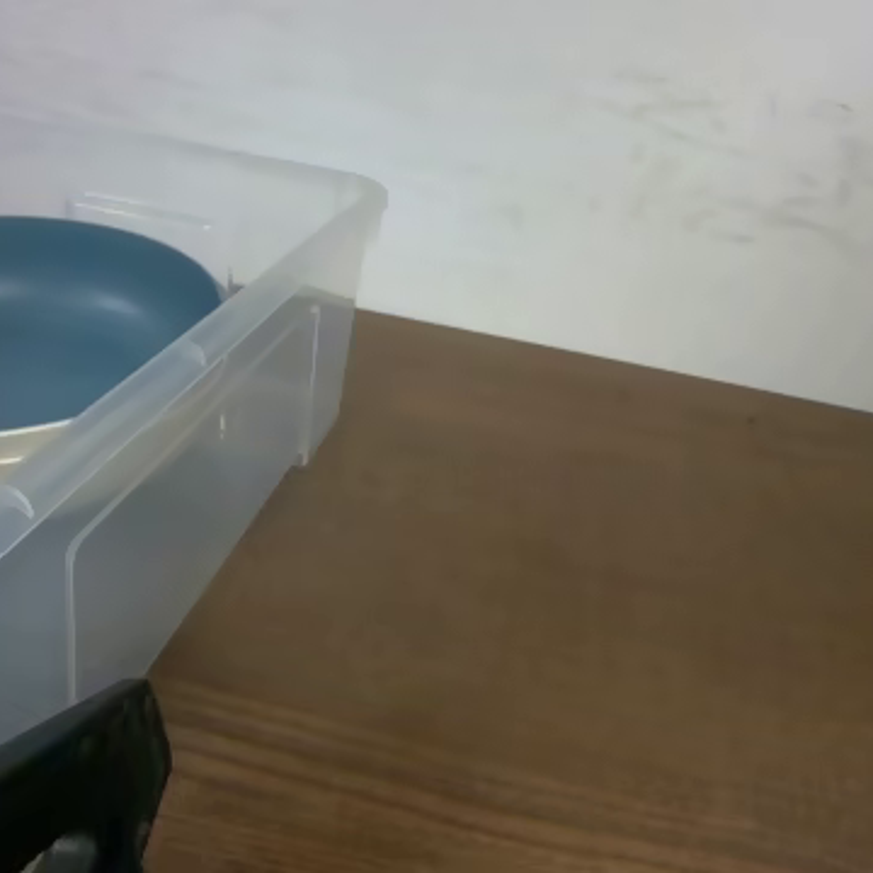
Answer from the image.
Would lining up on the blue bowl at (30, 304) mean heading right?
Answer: no
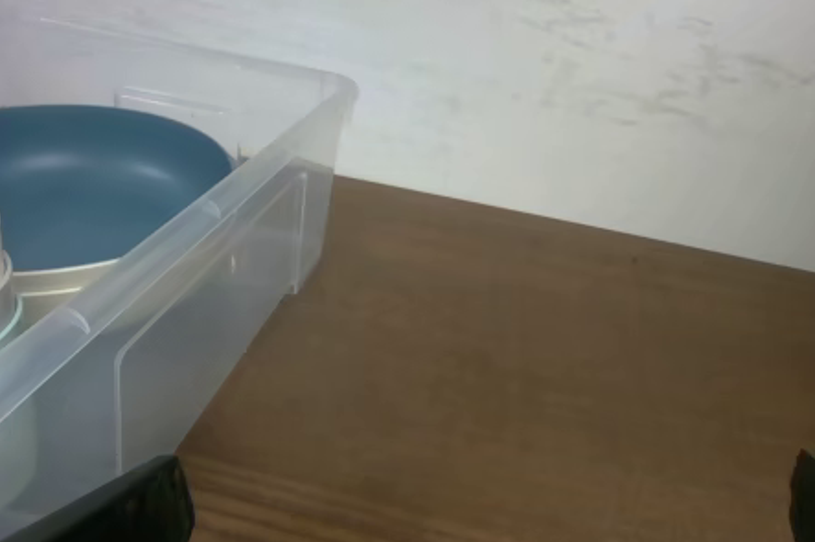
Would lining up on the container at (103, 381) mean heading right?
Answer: no
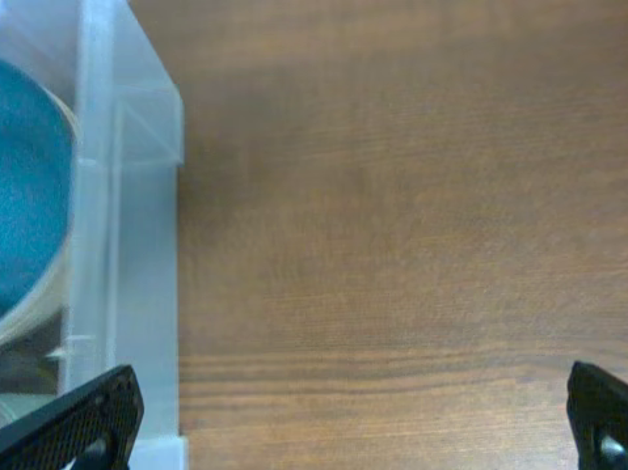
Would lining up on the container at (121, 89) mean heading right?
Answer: no
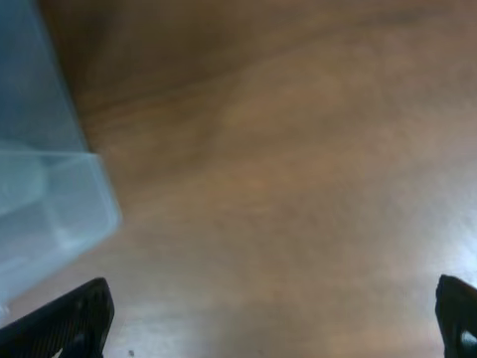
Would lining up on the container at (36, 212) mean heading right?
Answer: no
